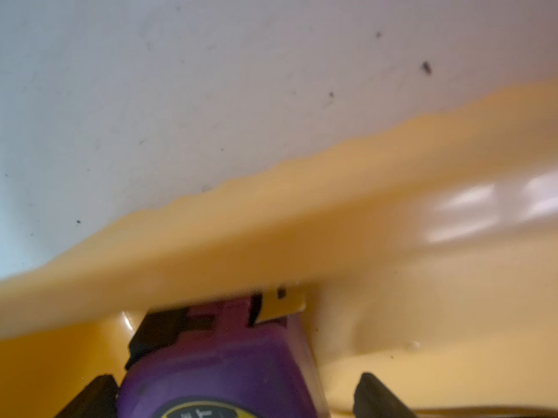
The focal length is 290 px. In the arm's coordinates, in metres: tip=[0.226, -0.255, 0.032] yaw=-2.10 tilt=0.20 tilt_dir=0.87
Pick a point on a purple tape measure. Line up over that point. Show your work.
Purple tape measure: pixel (221, 399)
Spot straight below the gripper: (236, 388)
Gap right in the picture ≈ -0.001 m
Gap up in the picture ≈ 0.015 m, ignoring height (the point only appears below the landing spot because of the viewpoint)
Picture right, in the arm's axes = (cos(yaw), sin(yaw)) = (cos(-2.10), sin(-2.10)) = (-0.505, -0.863)
Picture up, in the arm's axes = (-sin(yaw), cos(yaw)) = (0.863, -0.505)
Move = gap right × picture right + gap up × picture up = -0.001 × (-0.505, -0.863) + 0.015 × (0.863, -0.505) = (0.013, -0.007) m
New position = tip + move = (0.226, -0.255) + (0.013, -0.007) = (0.239, -0.262) m
Length of the move = √(0.013² + (-0.007)²) = 0.015 m
Lined up to begin with (within 0.02 m)? 0.015 < 0.02, so yes
